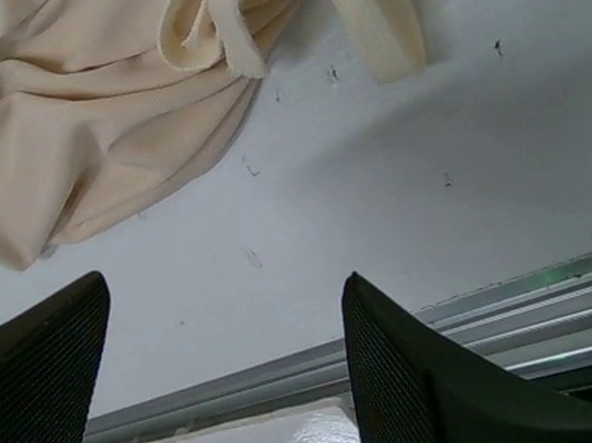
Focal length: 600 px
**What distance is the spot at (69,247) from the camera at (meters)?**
0.294 meters

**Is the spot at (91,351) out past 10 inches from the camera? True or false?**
false

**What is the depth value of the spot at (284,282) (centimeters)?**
26.8 centimeters

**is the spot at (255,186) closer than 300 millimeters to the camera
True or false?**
true

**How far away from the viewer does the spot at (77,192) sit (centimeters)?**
25.3 centimeters

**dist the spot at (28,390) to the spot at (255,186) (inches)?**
6.1 inches

